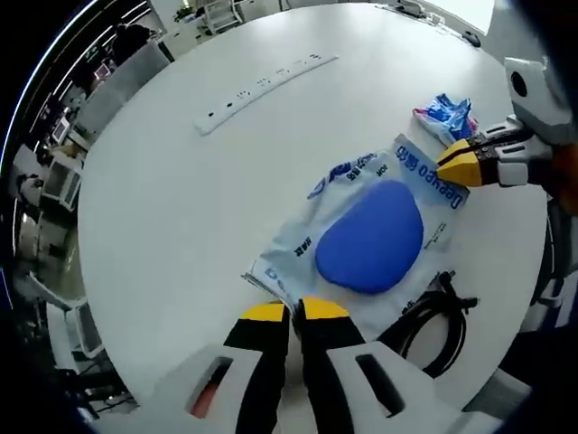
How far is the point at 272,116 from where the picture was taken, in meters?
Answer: 0.233
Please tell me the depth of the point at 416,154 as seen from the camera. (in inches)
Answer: 6.4
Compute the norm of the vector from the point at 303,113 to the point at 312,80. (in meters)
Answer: 0.086
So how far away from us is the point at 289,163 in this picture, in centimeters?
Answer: 20.4
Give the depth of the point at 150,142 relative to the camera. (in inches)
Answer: 10.6
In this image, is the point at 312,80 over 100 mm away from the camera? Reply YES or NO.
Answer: YES
